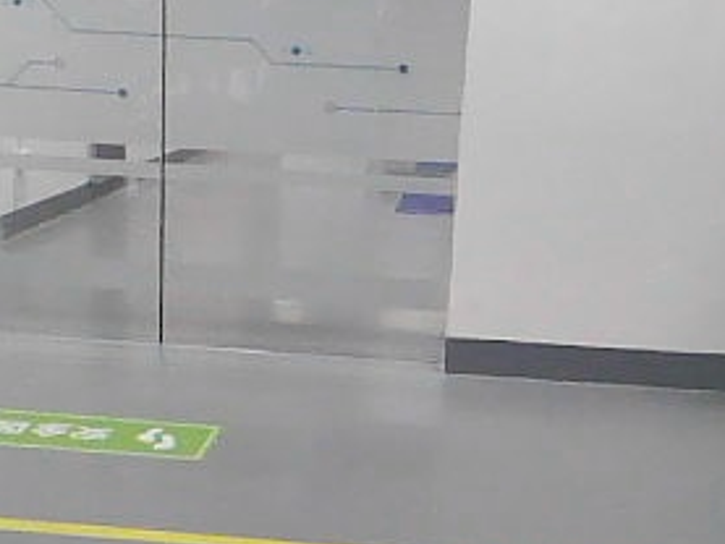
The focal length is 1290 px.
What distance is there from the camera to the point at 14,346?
385.8cm

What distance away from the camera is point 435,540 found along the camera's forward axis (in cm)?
253.7

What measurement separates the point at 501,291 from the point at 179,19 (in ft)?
4.08

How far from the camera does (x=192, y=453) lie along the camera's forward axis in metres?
2.99

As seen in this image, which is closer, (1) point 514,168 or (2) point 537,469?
(2) point 537,469

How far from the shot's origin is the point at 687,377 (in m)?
3.79

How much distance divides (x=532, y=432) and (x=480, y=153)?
90.3 cm

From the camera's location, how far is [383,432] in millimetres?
3205

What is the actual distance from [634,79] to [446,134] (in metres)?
0.55

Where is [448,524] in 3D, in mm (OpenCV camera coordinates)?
(181, 524, 2632)

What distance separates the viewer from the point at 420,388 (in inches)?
142.12

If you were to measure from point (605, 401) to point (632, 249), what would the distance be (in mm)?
468

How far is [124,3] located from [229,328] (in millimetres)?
1011

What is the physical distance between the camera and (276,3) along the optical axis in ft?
12.48

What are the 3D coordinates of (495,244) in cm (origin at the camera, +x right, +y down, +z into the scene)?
(39.2, -7.8, 377.4)

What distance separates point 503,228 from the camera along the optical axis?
3.77m

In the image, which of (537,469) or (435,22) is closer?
(537,469)

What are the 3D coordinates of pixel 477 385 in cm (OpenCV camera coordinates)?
(33.2, 32.7, 366.2)

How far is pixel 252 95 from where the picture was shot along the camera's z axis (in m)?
3.84

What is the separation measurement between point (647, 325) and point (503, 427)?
706 millimetres
